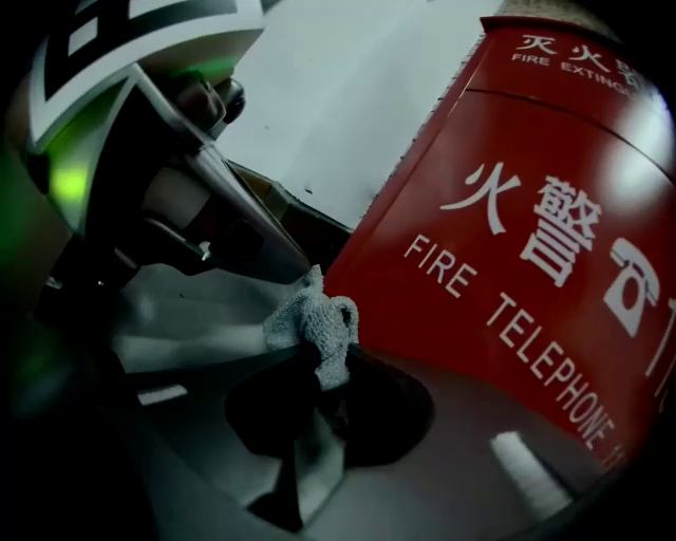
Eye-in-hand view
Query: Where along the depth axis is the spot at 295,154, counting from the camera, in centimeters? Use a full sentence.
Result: Seen from the camera, the spot at 295,154 lies at a depth of 35.7 centimeters.
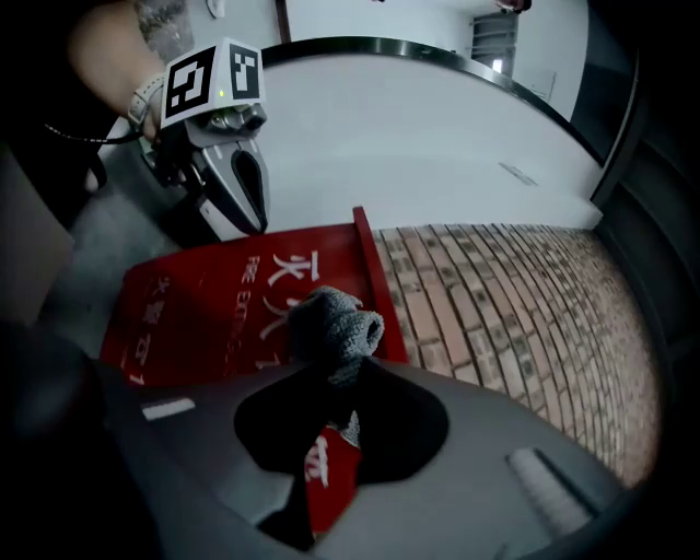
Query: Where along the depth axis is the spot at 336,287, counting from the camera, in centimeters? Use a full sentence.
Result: Seen from the camera, the spot at 336,287 lies at a depth of 17.2 centimeters.
